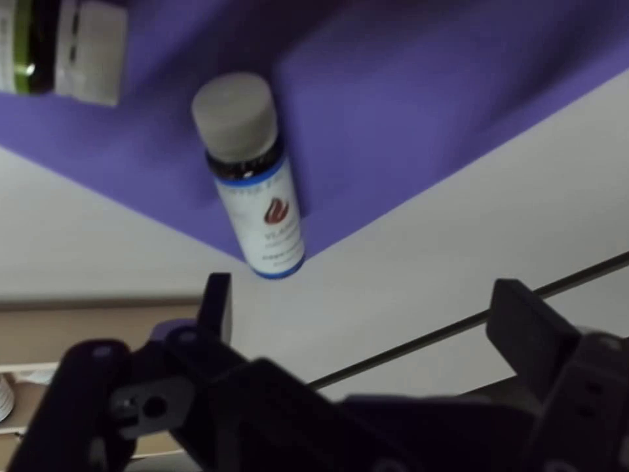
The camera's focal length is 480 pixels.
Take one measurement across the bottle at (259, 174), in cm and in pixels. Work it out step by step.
True size ≈ 2.4 cm
Edge pixels: (217, 187), (289, 165)
Size in the image = √((289 - 217)² + (187 - 165)²) = 75 px
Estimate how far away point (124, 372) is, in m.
0.105
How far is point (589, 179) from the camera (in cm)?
21.6
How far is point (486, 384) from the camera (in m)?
0.451
